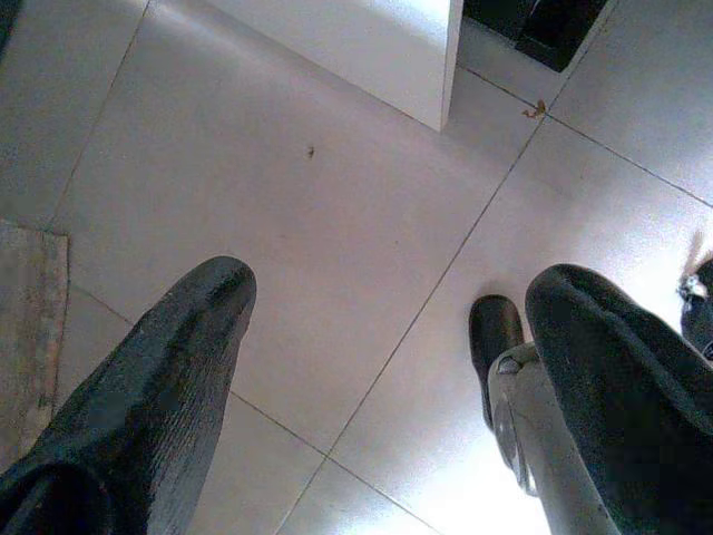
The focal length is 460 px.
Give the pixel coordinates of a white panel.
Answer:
[379,57]

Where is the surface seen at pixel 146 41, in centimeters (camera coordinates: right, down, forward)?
(-32.8, -34.5, 69.2)

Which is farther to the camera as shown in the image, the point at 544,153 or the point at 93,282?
the point at 93,282

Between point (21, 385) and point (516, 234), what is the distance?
82.7 cm

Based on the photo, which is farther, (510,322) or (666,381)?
(510,322)

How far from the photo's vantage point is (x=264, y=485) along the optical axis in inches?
27.47

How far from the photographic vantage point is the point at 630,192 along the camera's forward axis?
0.589m

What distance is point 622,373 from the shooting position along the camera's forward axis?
0.070m

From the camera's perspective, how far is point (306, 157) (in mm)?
652

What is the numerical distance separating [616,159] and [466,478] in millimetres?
481

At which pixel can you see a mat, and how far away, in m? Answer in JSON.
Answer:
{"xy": [29, 324], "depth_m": 0.747}

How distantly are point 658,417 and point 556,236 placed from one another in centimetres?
59.1

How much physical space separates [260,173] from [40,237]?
0.391m

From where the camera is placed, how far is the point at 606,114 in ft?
1.916

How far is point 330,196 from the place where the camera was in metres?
0.650

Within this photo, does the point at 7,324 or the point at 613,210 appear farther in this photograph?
the point at 7,324

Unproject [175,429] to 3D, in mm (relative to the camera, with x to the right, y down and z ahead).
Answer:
(-26, 23, 64)

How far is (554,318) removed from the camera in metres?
0.093

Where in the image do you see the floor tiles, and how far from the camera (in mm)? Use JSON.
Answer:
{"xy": [335, 212], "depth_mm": 650}

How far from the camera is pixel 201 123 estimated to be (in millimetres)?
680
